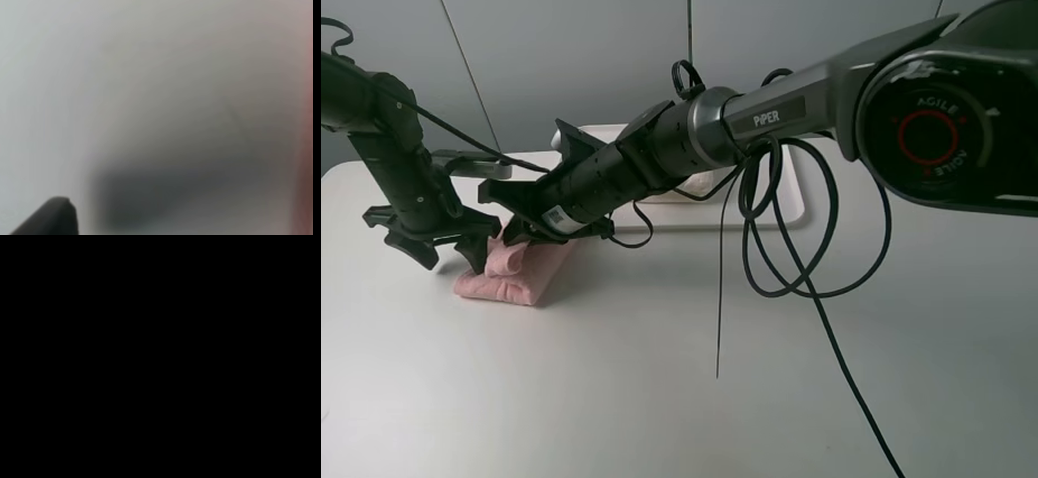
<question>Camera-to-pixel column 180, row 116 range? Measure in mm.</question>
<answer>about 126 mm</answer>
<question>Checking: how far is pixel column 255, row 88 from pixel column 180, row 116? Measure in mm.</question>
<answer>about 19 mm</answer>
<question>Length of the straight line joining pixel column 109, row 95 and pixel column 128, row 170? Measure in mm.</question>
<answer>about 20 mm</answer>
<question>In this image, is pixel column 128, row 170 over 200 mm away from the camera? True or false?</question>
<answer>false</answer>
